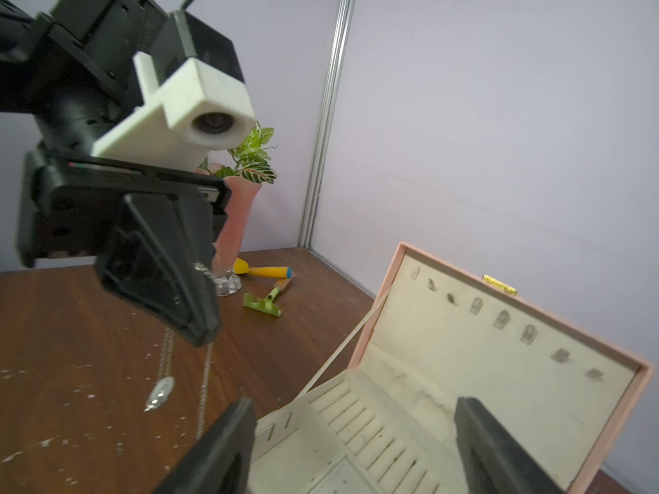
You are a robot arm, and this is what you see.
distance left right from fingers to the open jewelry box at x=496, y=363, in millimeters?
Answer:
Right by 153 mm
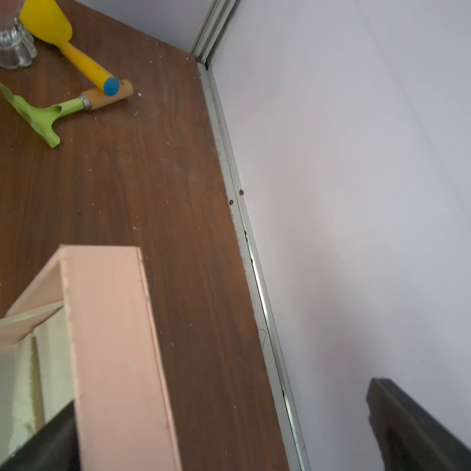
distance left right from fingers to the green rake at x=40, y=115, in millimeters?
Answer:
Left by 244 mm
